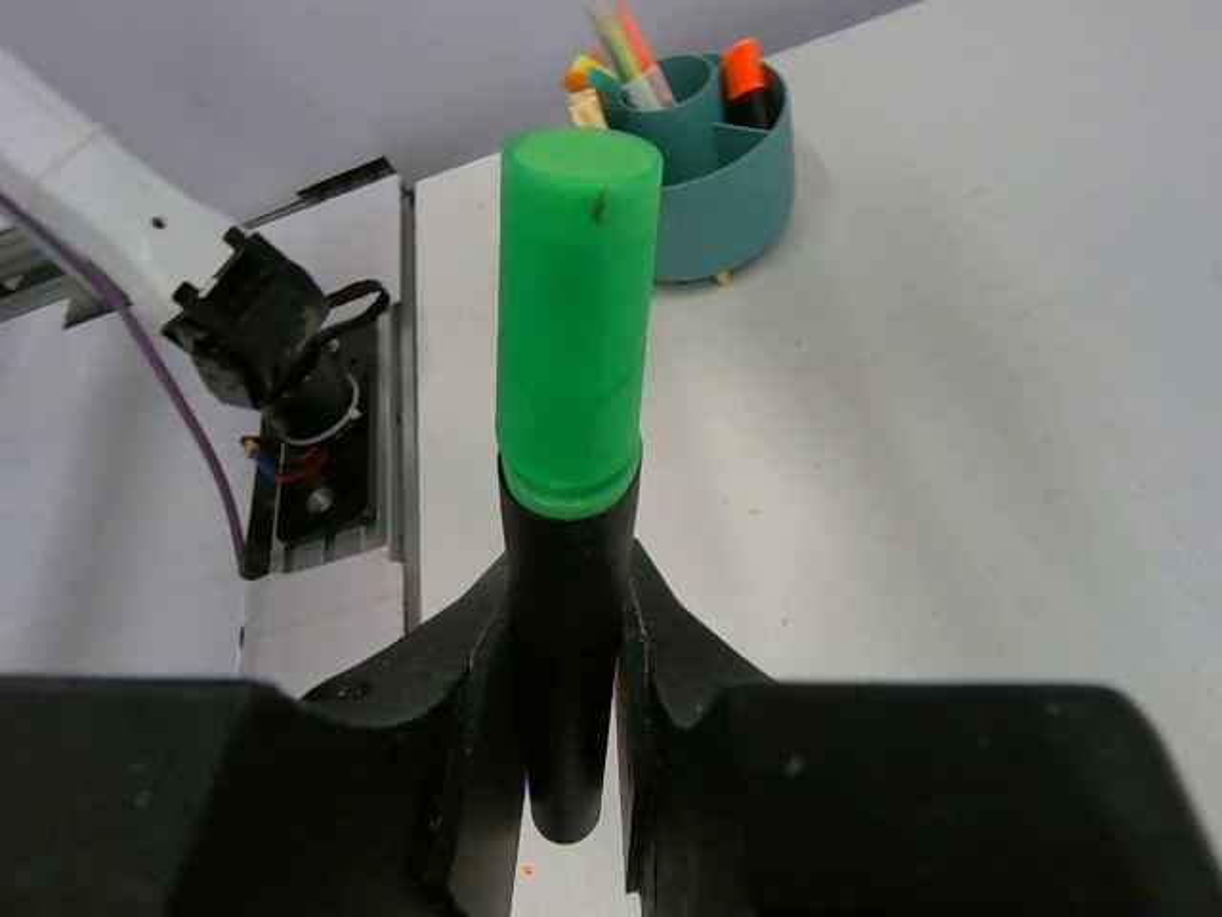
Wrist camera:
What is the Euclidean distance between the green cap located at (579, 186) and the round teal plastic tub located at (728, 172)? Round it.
42 centimeters

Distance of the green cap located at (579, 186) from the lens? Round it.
6 centimeters

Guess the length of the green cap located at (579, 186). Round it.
4 centimeters

